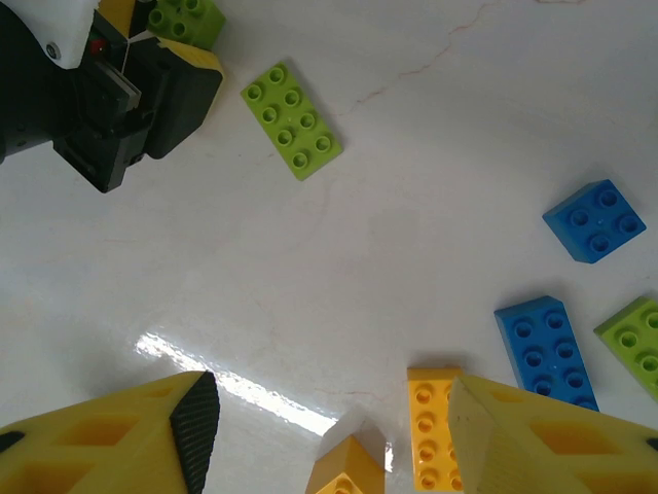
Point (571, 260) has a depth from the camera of 22.3 centimeters.
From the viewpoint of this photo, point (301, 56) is 24.0 centimeters away.
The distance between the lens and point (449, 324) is 23.5 centimeters.
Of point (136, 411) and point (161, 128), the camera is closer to point (136, 411).
